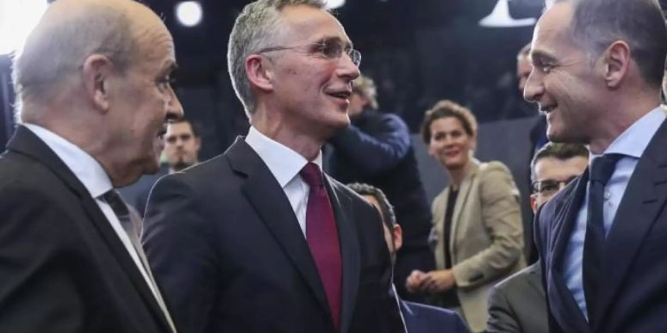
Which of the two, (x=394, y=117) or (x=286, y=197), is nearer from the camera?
(x=286, y=197)

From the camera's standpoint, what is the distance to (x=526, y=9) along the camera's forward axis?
550 centimetres

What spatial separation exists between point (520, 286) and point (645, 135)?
1146mm

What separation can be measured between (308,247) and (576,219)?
52 centimetres

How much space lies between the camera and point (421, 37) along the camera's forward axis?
18.9ft

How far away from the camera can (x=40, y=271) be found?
4.82ft

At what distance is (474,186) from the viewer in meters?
4.40

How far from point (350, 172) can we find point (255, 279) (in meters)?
2.27

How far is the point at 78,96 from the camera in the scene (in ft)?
5.41

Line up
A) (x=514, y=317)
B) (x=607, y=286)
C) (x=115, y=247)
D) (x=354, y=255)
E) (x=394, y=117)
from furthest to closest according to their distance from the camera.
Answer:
1. (x=394, y=117)
2. (x=514, y=317)
3. (x=354, y=255)
4. (x=607, y=286)
5. (x=115, y=247)

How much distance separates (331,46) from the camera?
7.82ft

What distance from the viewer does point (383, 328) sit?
2.32 metres

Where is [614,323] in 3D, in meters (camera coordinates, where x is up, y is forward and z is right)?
(-0.27, 1.90, 0.48)

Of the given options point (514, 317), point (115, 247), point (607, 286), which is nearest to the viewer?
point (115, 247)

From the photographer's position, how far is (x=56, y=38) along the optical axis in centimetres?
164

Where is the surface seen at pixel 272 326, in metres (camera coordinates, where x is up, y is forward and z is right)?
(-0.30, 2.10, -0.12)

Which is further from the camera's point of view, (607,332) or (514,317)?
(514,317)

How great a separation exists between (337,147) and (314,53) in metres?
1.97

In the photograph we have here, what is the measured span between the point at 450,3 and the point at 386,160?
1713 millimetres

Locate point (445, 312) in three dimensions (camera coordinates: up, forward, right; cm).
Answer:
(-43, 321, 33)

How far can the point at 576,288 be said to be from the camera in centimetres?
203

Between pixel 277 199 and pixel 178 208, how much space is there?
7.8 inches

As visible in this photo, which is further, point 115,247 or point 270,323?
point 270,323
